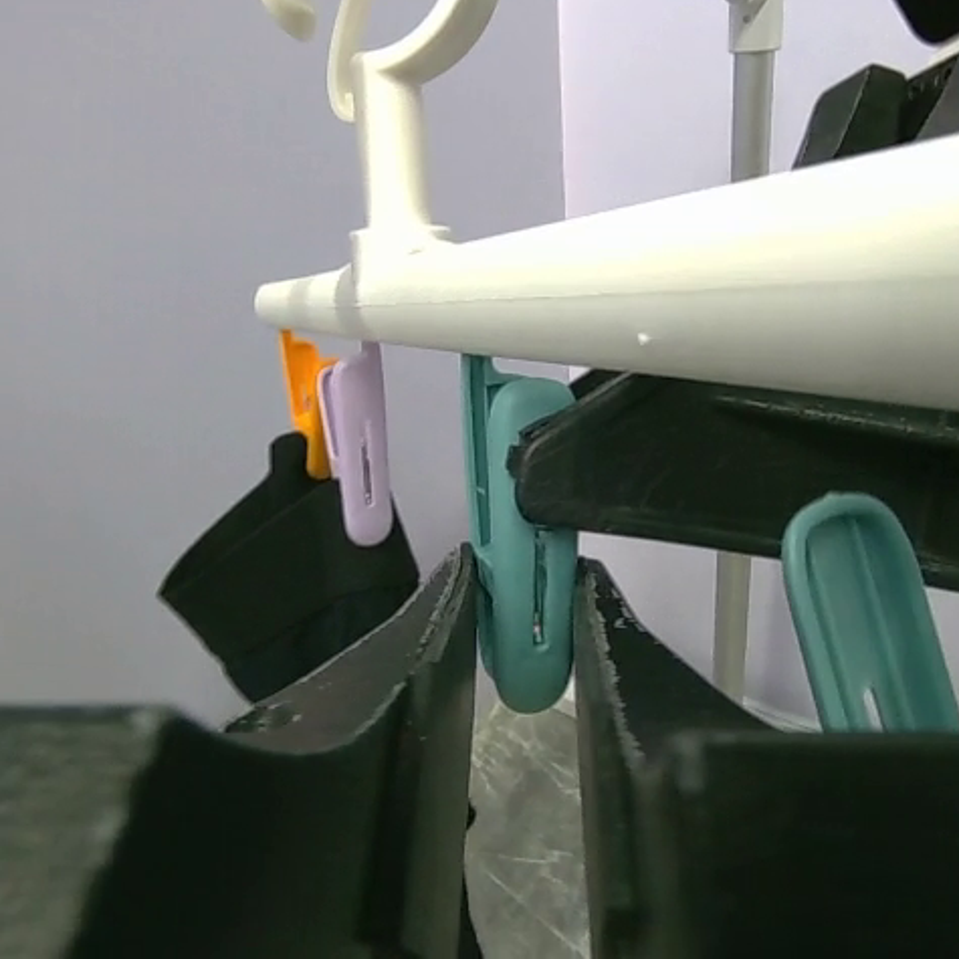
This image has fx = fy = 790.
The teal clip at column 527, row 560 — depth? About 5 inches.
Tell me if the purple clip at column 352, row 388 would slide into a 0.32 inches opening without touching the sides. No.
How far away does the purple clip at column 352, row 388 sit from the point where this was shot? About 10 inches.
